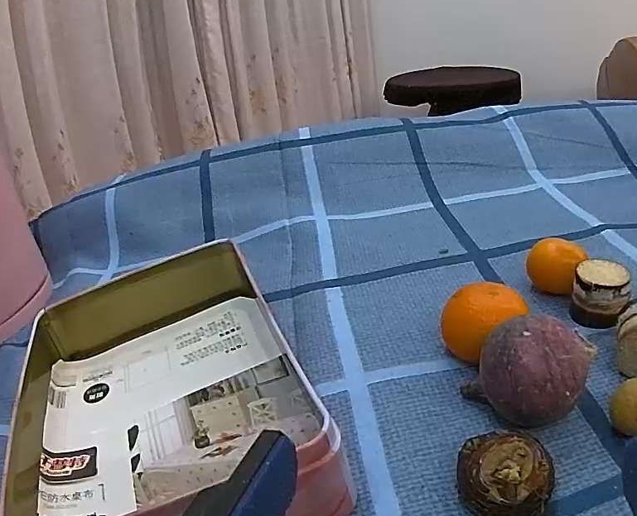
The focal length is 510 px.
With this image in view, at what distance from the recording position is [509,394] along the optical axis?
19.2cm

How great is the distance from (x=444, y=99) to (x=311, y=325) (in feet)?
6.483

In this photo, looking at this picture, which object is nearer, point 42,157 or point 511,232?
point 511,232

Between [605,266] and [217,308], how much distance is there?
254 mm

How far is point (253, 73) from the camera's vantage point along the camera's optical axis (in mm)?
1795

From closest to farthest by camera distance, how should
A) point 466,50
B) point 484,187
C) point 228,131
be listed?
1. point 484,187
2. point 228,131
3. point 466,50

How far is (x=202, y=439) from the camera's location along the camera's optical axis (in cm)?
24.4

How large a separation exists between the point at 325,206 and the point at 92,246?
24.5cm

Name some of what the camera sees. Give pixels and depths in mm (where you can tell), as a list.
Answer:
- small yellowish fruit (636, 405): 177 mm
- blue checked tablecloth (369, 197): 462 mm
- large orange (483, 318)
- open pink tin (179, 503)
- big purple fruit (533, 368): 187 mm

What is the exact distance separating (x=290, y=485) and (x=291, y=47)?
7.123 feet

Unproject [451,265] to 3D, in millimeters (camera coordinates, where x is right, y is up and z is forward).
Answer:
(93, -5, 348)

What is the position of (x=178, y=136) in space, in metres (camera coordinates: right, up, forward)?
(-0.443, 0.369, 1.502)

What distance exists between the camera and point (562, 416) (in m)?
0.193

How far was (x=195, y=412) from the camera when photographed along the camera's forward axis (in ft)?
0.864

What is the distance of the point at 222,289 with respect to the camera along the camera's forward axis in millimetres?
353

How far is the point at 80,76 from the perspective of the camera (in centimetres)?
115.9

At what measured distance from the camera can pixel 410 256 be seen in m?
0.365

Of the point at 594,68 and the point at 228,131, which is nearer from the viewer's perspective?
the point at 228,131
